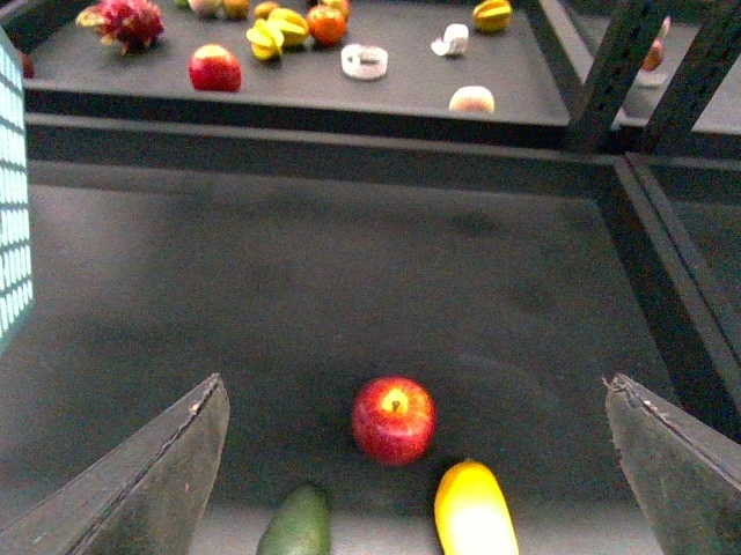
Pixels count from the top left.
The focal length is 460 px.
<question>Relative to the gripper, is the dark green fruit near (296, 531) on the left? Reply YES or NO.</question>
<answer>YES.</answer>
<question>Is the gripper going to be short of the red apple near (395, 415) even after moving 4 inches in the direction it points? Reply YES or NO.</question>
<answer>YES.</answer>
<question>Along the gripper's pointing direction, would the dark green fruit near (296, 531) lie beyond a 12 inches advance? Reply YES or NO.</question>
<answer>NO.</answer>
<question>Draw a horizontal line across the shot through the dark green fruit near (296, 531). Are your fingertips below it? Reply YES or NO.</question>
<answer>NO.</answer>
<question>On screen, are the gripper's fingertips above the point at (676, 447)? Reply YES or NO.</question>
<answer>YES.</answer>
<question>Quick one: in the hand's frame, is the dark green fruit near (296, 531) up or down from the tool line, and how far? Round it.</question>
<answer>11 inches down.</answer>
